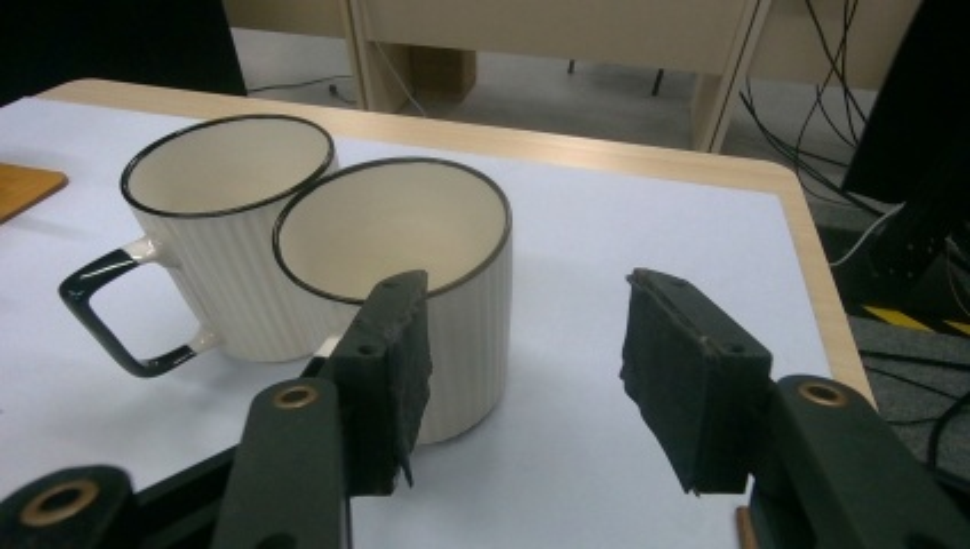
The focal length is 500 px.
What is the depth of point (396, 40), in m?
1.654
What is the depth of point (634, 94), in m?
2.138
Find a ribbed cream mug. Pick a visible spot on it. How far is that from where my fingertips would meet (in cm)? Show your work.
Where the fingertips would meet: at (524, 304), depth ≈ 11.2 cm
Ribbed cream mug: at (211, 181), depth ≈ 24.6 cm
Ahead = object depth - fingertip depth = 24.6 - 11.2 = 13.4 cm
Right of the fingertips ≈ -14.5 cm
Down from the fingertips ≈ -5.3 cm
Distance = √(ahead² + right² + down²) = √(13.4² + (-14.5)² + (-5.3)²) = 20.4 cm
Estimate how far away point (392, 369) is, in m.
0.075
